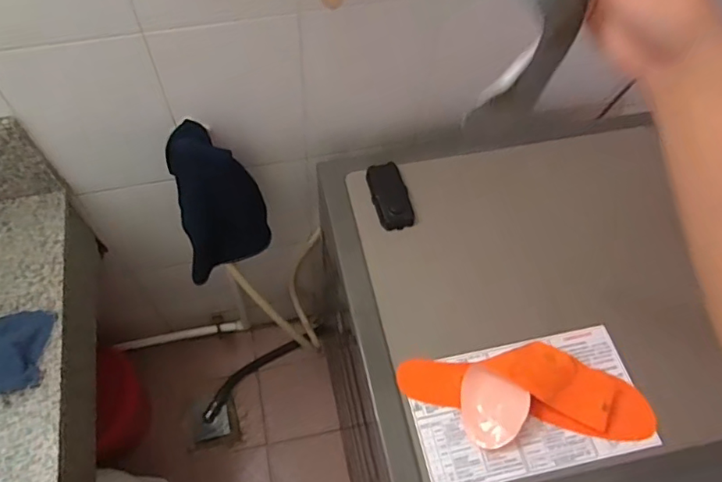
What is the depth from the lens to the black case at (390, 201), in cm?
78.1
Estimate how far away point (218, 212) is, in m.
0.80
